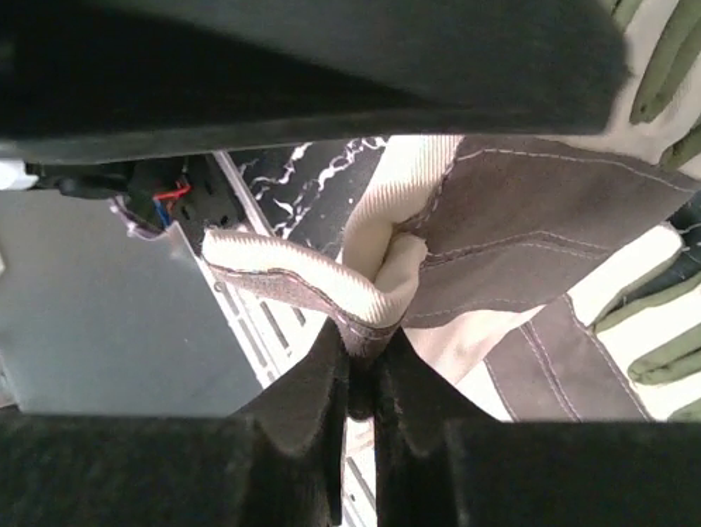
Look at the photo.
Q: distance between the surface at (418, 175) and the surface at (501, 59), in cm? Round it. In the real scene, the surface at (418, 175) and the surface at (501, 59) are separated by 5 cm, point to point.
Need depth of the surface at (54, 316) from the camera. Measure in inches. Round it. In camera coordinates, the surface at (54, 316) has a depth of 27 in.
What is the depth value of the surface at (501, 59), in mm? The surface at (501, 59) lies at roughly 67 mm from the camera.
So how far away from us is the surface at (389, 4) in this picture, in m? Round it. The surface at (389, 4) sits 0.06 m from the camera.
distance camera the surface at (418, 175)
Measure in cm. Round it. The surface at (418, 175) sits 12 cm from the camera.
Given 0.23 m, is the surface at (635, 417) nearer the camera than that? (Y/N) N
